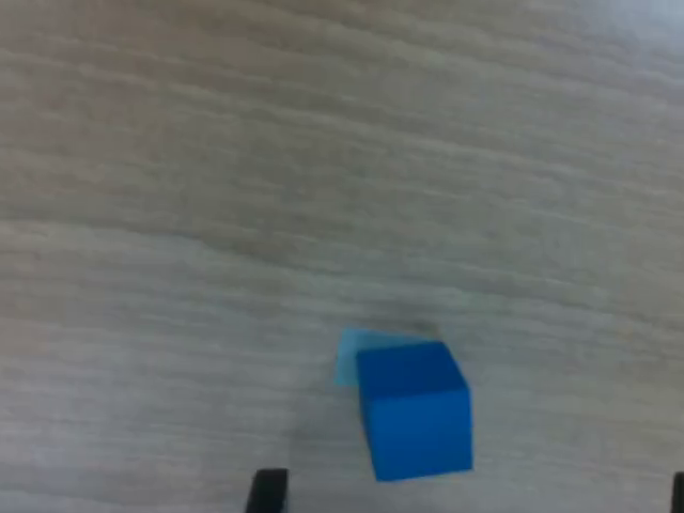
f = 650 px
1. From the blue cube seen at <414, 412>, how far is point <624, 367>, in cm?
7 cm.
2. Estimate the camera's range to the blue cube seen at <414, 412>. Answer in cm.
16 cm.
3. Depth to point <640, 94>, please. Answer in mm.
168 mm.
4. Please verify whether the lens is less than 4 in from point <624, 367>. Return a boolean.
False
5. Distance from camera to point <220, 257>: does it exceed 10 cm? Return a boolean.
True
